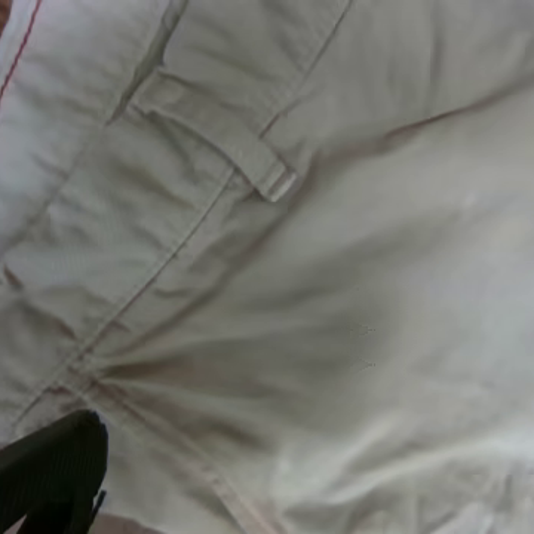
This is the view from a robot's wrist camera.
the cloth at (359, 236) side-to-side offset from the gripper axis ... right 0.01 metres
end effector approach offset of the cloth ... 0.10 metres
